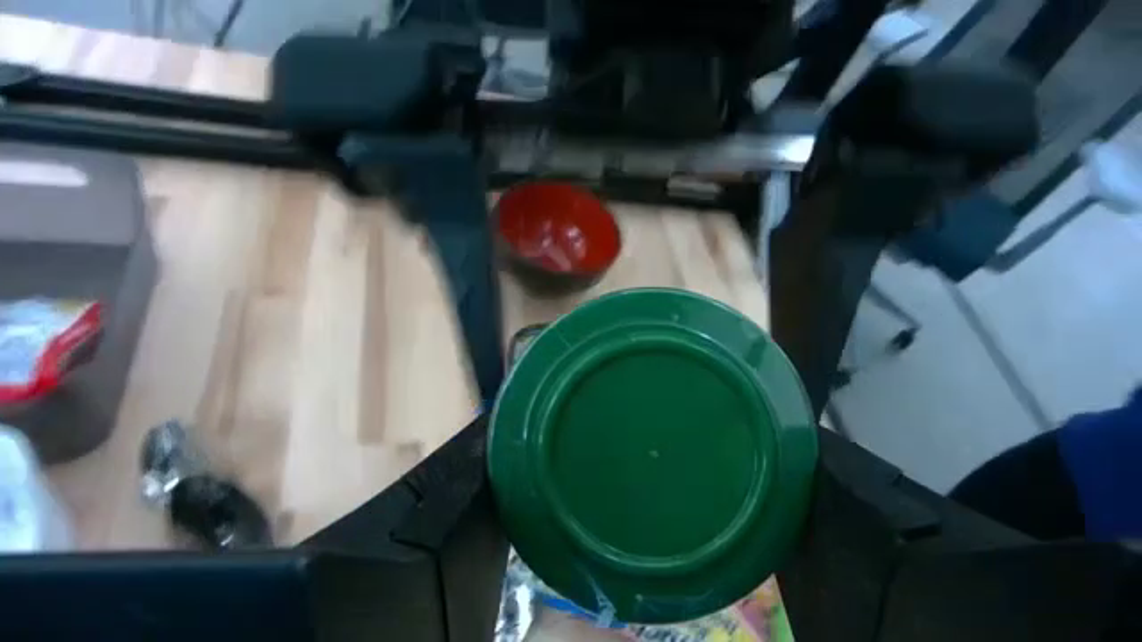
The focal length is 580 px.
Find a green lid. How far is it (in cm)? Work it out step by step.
Position in the image: (652, 446)
Edge pixels: (489, 455), (814, 455)
Span in pixels = 814 − 489 = 325 px
Real span ≈ 4.4 cm
Depth = focal length × real span / span in pixels = 580 × 4.4 / 325 = 7.9 cm
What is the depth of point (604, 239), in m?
0.522
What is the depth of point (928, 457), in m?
1.720
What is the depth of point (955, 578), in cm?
5.1
